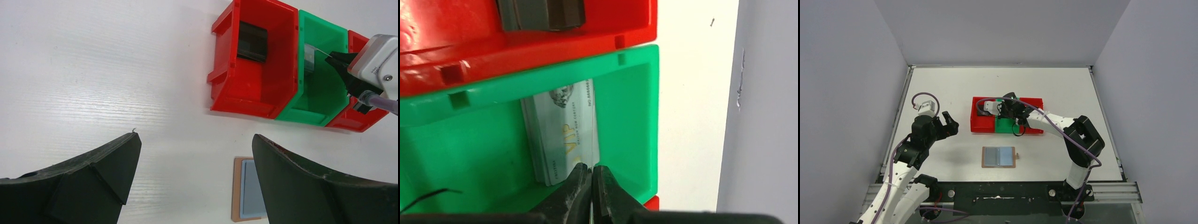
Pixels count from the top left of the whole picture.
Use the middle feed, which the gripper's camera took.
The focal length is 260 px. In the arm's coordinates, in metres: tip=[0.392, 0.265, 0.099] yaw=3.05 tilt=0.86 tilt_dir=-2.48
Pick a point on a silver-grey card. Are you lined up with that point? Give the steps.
Silver-grey card: at (562, 138)
Going straight down, the gripper lands at: (533, 137)
Error right in the image ≈ 0.024 m
Error up in the image ≈ -0.005 m
Image right, in the arm's axes = (cos(yaw), sin(yaw)) = (cos(3.05), sin(3.05)) = (-0.996, 0.091)
Image up, in the arm's axes = (-sin(yaw), cos(yaw)) = (-0.091, -0.996)
Move = error right × image right + error up × image up = 0.024 × (-0.996, 0.091) + (-0.005) × (-0.091, -0.996) = (-0.023, 0.007) m
New position = tip + move = (0.392, 0.265) + (-0.023, 0.007) = (0.369, 0.272) m
Length of the move = √((-0.023)² + 0.007²) = 0.024 m
Lined up (within 0.02 m)? 0.024 ≥ 0.02, so no
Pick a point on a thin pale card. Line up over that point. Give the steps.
Thin pale card: at (592, 114)
Going straight down, the gripper lands at: (533, 137)
Error right in the image ≈ 0.053 m
Error up in the image ≈ 0.011 m
Image right, in the arm's axes = (cos(yaw), sin(yaw)) = (cos(3.05), sin(3.05)) = (-0.996, 0.091)
Image up, in the arm's axes = (-sin(yaw), cos(yaw)) = (-0.091, -0.996)
Move = error right × image right + error up × image up = 0.053 × (-0.996, 0.091) + 0.011 × (-0.091, -0.996) = (-0.054, -0.006) m
New position = tip + move = (0.392, 0.265) + (-0.054, -0.006) = (0.338, 0.259) m
Length of the move = √((-0.054)² + (-0.006)²) = 0.054 m
Lined up before moving (within 0.02 m)? 0.054 ≥ 0.02, so no
